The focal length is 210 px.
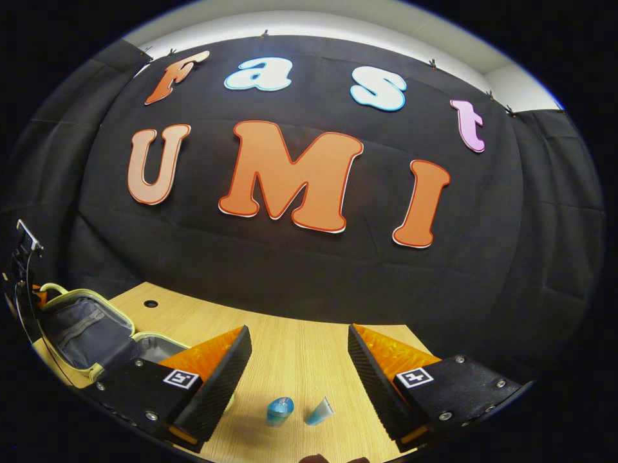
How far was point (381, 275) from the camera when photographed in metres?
0.591

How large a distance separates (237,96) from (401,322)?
103.2 cm

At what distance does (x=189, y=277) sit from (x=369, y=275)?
580mm

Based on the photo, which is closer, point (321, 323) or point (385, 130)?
point (385, 130)

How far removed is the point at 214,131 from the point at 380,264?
66.1cm

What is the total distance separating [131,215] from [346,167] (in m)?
0.732

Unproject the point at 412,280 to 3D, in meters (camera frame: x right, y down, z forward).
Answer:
(0.340, 0.176, 0.597)

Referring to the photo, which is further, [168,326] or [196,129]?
[196,129]

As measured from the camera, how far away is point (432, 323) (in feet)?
2.115

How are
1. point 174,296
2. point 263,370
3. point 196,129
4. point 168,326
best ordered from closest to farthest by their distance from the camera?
point 263,370
point 168,326
point 196,129
point 174,296

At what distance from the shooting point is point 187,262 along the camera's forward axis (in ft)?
1.879

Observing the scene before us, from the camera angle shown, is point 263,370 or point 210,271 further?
point 210,271

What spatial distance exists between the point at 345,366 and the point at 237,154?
71.6cm

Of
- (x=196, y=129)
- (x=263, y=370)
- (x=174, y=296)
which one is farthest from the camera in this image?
(x=174, y=296)

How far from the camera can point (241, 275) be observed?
58.7 cm

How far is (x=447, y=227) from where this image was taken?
22.00 inches

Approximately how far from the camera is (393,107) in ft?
1.579

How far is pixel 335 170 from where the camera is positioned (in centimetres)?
51.3

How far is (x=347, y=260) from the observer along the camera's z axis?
22.65 inches

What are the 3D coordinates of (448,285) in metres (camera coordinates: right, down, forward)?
(0.513, 0.218, 0.605)

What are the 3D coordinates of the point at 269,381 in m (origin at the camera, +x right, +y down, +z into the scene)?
(-0.084, 0.387, 0.347)

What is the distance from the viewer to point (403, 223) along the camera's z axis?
553 mm

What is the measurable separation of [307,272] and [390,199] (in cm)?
33.4
